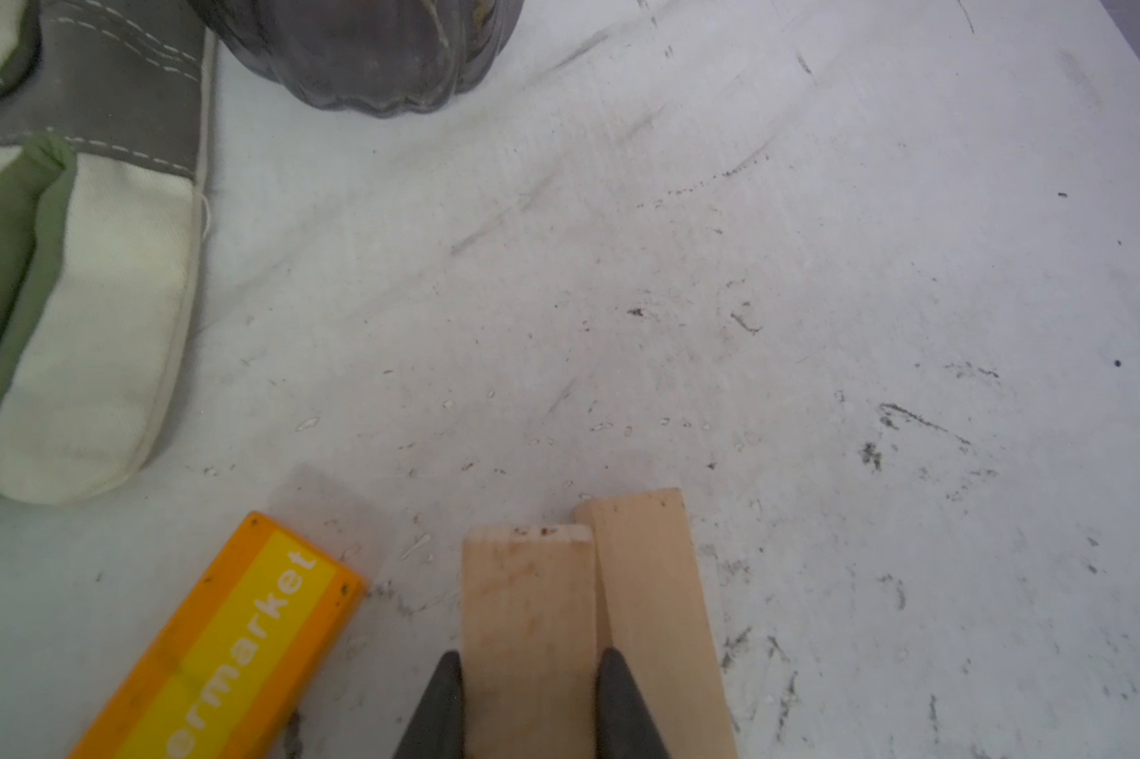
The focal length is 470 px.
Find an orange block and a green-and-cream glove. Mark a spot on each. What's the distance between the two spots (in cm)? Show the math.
Orange block: at (202, 683), depth ≈ 9.0 cm
Green-and-cream glove: at (56, 327), depth ≈ 10.8 cm
Offset across the image ≈ 8.1 cm
Depth offset = 10.8 - 9.0 = 1.8 cm
Total distance = sqrt(offset across the image^2 + depth offset^2) = sqrt(8.1^2 + 1.8^2) = 8.3 cm
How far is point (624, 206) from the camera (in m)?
0.158
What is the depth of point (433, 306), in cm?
13.6
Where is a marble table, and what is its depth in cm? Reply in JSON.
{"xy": [820, 363], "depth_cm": 15.5}
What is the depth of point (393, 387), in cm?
12.7
